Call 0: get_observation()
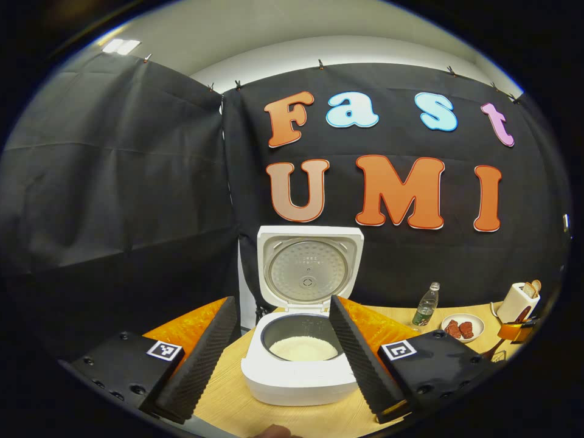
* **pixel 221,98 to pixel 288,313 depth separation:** 61.7 cm
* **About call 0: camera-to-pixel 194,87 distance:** 80.2 cm
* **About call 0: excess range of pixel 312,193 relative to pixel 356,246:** 44.1 cm
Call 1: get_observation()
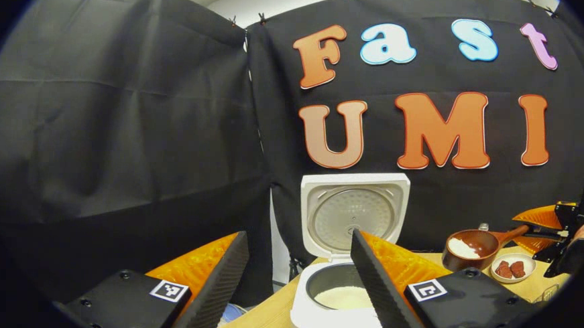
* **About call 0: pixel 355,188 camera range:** 75.0 cm
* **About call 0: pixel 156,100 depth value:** 56.1 cm
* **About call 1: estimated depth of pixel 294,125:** 106.0 cm
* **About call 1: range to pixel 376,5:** 68.0 cm
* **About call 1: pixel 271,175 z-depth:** 114.1 cm
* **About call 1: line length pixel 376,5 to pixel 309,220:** 106.5 cm
